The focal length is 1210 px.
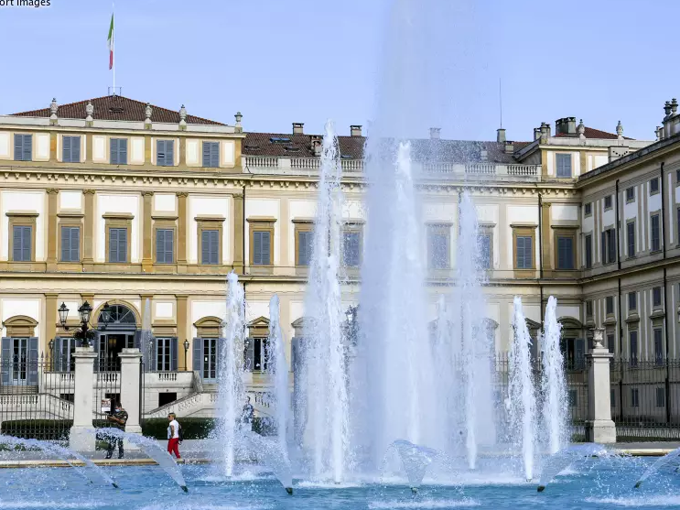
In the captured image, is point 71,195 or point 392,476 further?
point 71,195

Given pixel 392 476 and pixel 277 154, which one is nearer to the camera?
pixel 392 476

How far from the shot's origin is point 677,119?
153 ft

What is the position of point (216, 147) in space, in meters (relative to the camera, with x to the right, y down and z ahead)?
(-5.24, -4.55, 51.48)

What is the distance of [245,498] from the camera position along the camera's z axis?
57.7ft

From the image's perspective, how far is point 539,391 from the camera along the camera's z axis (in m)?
39.6

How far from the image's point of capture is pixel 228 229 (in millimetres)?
51536

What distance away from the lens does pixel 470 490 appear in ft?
58.5

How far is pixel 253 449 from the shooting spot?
2557 cm

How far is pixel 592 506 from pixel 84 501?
283 inches

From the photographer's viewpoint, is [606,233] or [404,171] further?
[606,233]

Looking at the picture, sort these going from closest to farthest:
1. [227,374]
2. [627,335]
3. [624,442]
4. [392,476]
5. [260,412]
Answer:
[392,476] < [227,374] < [624,442] < [260,412] < [627,335]

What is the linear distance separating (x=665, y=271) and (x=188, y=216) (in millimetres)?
19724

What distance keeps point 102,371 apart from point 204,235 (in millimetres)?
7533

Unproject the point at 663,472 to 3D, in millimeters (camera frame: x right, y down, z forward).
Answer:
(5821, 3915, 21524)

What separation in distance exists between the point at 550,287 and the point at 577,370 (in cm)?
402

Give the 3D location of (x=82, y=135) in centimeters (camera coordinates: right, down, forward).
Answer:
(-1058, -490, 5007)

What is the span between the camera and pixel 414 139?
22.1 m

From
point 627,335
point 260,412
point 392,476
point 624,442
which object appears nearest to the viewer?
point 392,476

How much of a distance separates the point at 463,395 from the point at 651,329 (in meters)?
26.6

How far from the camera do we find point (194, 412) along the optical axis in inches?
1685

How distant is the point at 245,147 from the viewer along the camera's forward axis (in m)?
54.6

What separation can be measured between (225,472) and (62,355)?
25607mm
